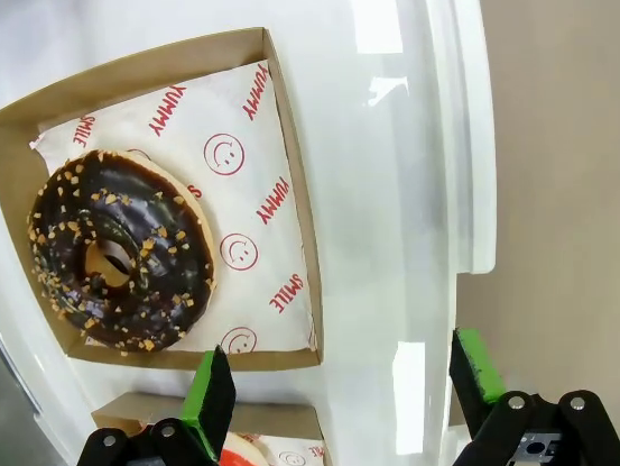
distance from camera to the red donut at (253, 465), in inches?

8.3 in

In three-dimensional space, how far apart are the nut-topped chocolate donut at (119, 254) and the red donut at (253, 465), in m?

0.144 m

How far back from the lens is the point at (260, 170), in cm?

16.5 cm

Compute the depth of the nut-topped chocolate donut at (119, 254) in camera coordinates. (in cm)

16.7 cm

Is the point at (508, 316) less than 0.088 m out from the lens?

no

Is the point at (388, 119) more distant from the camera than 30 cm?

no

